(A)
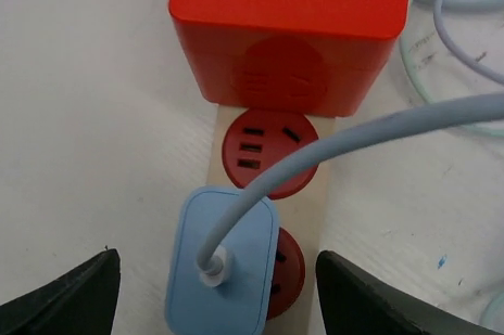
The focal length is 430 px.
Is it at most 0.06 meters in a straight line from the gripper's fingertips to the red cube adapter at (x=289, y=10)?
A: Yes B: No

B

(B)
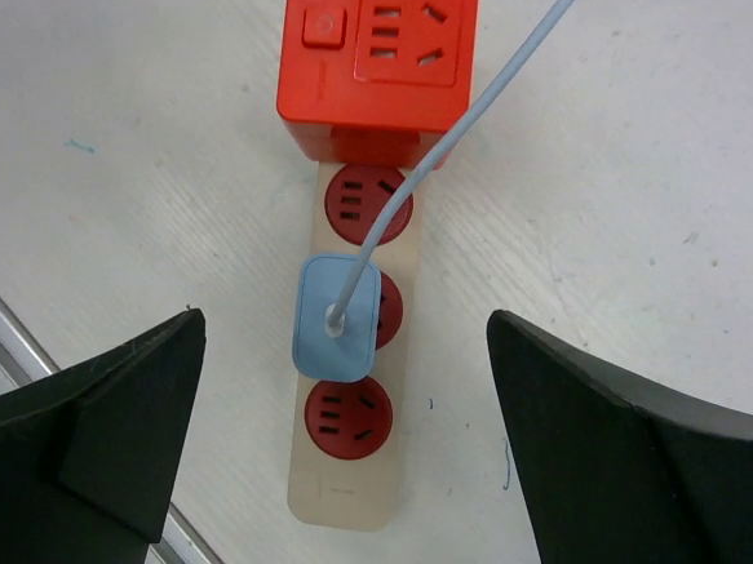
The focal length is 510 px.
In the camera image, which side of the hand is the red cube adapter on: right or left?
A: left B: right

B

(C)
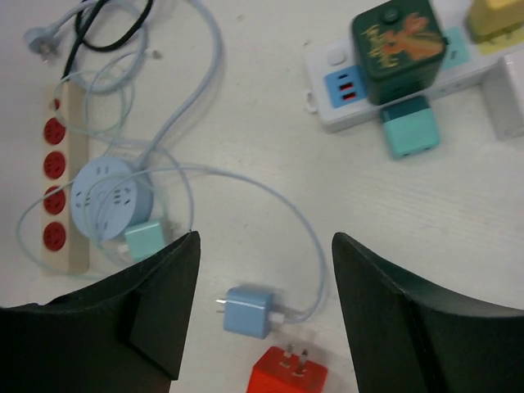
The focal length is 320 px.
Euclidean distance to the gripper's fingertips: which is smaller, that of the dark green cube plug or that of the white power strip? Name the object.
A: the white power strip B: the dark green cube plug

B

